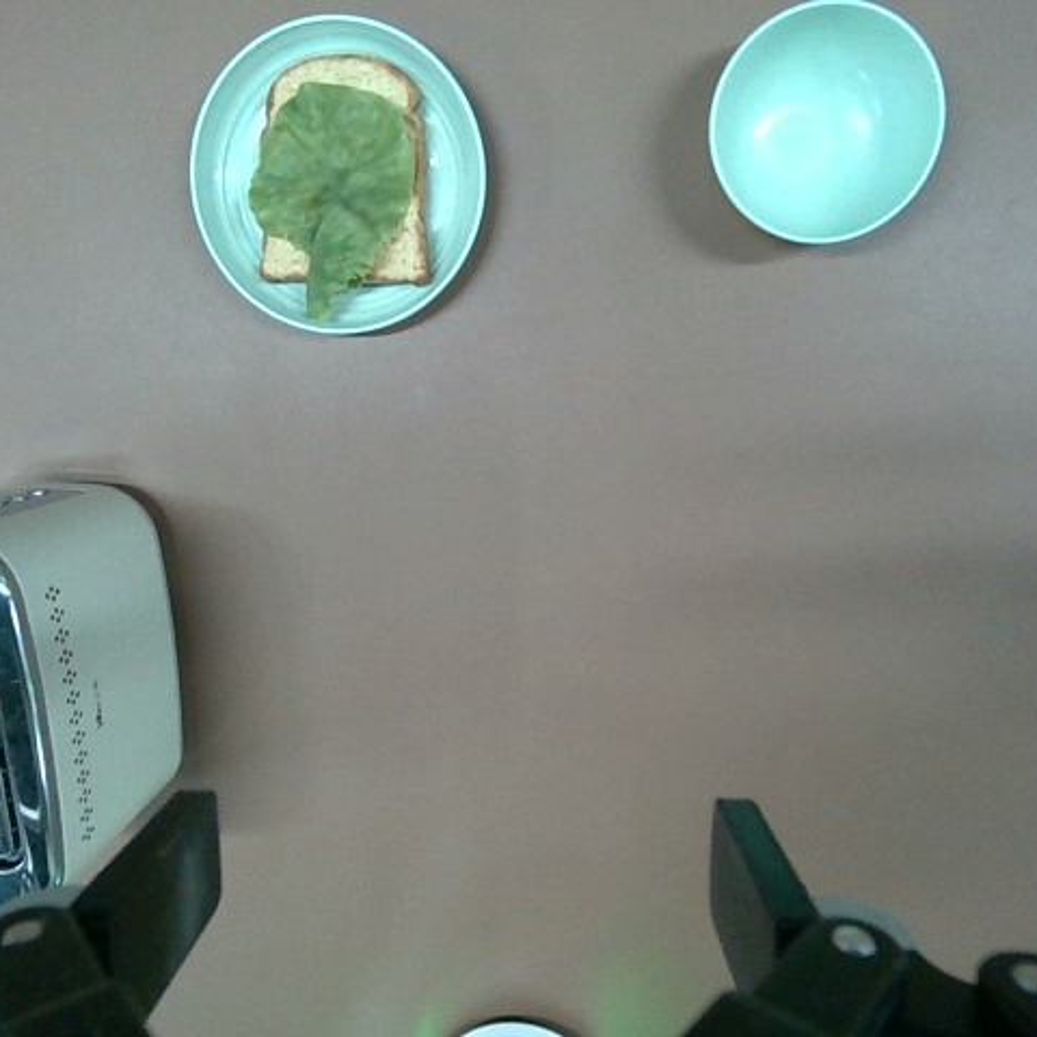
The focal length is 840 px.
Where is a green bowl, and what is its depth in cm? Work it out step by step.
Pixel: (826, 117)
Opposite edges: (709, 122), (943, 122)
Size in pixels = 943 - 709 = 234 px
Real size ≈ 13.5 cm
Distance = focal length * real size / size in pixels = 840 * 13.5 / 234 = 48.5 cm
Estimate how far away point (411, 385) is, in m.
0.595
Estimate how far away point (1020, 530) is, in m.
0.579
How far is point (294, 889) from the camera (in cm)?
68.8
